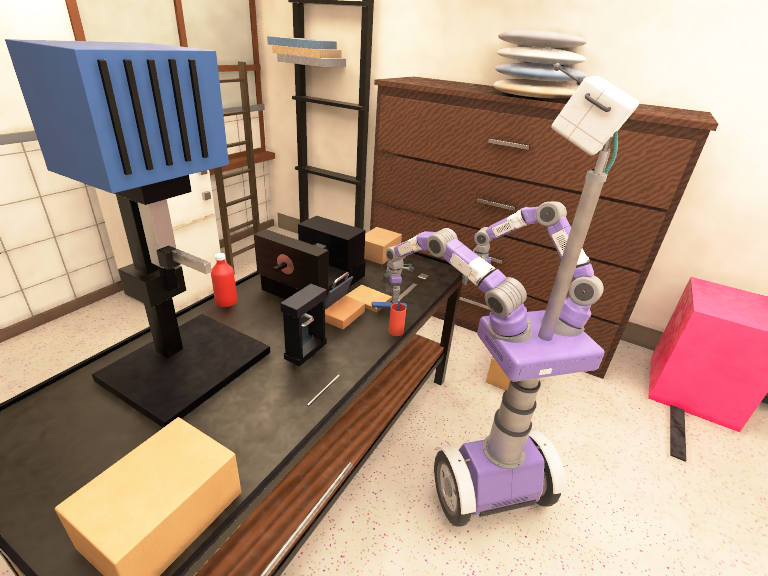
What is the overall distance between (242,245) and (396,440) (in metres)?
2.893

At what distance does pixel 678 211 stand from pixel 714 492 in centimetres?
176.0

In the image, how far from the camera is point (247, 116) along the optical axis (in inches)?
140.42

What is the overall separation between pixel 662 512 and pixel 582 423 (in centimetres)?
60.3

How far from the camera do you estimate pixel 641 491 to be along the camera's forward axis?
2304 millimetres

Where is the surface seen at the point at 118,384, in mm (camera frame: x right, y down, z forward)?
(-930, 338, 1508)

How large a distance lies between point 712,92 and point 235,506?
3.316 metres

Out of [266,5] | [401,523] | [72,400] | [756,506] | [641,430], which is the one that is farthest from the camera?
[266,5]

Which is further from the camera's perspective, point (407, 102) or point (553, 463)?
point (407, 102)

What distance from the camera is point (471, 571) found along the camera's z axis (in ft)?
6.233

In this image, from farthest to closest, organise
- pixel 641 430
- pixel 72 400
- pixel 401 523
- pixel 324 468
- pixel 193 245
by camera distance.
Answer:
pixel 193 245
pixel 641 430
pixel 401 523
pixel 324 468
pixel 72 400

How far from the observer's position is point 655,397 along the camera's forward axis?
2.900 metres

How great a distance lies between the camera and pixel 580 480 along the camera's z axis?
2.338 m

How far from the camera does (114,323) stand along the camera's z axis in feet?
10.650

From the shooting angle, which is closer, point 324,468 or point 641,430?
point 324,468

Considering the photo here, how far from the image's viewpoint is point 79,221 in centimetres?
321.1

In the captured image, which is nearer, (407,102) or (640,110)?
(640,110)

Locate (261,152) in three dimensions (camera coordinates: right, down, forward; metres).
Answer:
(-1.292, -1.429, 4.542)

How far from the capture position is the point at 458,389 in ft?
9.456

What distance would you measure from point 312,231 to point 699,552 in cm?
242.6

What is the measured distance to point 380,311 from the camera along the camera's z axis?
2078 millimetres

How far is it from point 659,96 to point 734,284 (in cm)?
138.0

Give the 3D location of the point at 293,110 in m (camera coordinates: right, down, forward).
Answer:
(-0.888, -1.742, 4.226)
